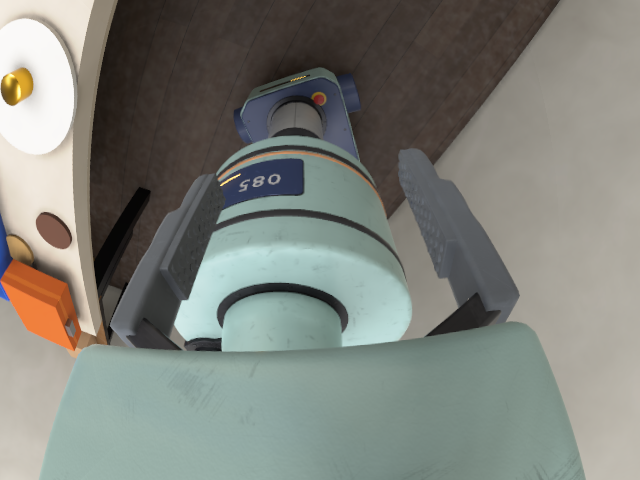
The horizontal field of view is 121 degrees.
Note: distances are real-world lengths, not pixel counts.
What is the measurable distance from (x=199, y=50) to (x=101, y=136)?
640 mm

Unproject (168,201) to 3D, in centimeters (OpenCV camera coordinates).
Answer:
(-76.8, -19.5, 140.4)

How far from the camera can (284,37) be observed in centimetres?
93.2

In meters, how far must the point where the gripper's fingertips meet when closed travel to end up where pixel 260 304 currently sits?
0.221

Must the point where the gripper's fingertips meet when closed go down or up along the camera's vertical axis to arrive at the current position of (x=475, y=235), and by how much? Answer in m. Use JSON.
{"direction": "down", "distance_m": 0.028}

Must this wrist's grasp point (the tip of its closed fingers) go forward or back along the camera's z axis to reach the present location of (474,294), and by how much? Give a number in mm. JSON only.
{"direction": "back", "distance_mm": 66}

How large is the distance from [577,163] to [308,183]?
85.1 cm

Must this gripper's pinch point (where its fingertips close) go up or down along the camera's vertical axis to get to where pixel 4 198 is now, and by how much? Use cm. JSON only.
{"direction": "up", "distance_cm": 7.1}

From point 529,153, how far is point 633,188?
0.412m

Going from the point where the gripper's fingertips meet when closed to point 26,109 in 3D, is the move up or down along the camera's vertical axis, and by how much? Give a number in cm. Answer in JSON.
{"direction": "up", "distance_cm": 19.9}

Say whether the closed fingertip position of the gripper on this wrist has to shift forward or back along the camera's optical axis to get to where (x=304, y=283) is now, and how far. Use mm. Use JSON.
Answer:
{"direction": "forward", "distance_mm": 199}

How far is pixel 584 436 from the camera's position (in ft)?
1.351

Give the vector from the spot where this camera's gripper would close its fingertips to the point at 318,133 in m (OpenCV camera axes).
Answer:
(0.002, -0.250, 0.633)

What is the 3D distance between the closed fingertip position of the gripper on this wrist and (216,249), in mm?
206

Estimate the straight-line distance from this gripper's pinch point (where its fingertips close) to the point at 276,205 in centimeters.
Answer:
21.0

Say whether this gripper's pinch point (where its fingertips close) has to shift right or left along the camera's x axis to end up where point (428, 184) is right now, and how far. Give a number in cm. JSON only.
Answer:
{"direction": "right", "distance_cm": 4.3}

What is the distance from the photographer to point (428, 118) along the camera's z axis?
117.6 centimetres

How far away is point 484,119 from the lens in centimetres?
109.0

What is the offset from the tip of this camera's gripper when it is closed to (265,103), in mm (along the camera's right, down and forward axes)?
(-167, -403, 755)

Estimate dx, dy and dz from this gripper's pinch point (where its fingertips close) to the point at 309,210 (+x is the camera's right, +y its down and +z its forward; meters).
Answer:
(-0.006, -0.004, 0.201)
